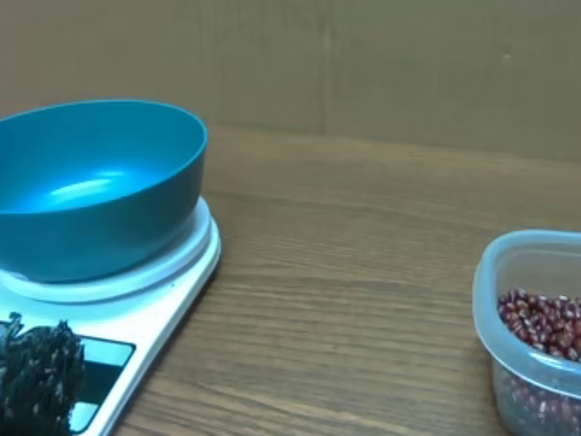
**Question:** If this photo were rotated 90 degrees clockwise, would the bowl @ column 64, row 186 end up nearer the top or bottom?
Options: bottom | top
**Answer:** top

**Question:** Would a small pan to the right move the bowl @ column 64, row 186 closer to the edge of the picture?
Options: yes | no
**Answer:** yes

